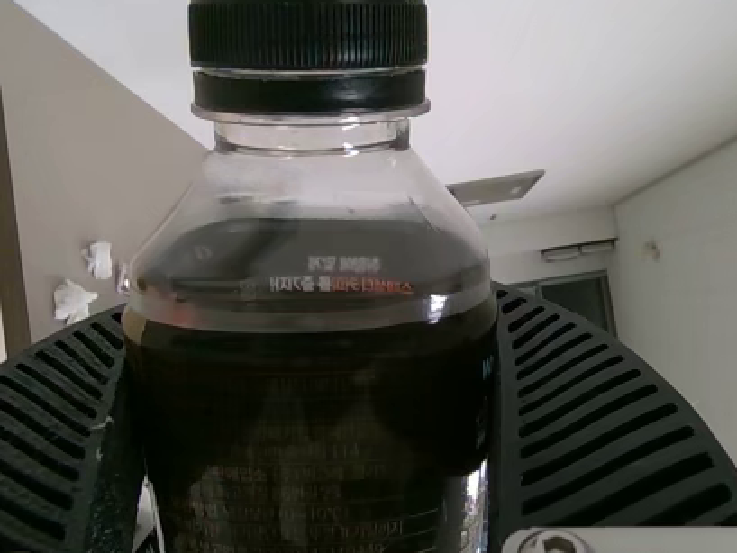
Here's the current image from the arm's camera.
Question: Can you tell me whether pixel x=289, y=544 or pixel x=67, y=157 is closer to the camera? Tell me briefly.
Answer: Closer: pixel x=289, y=544

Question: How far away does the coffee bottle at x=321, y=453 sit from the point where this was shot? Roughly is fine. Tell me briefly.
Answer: About 10 cm from the camera.

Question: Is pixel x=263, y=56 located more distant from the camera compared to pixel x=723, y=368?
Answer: No

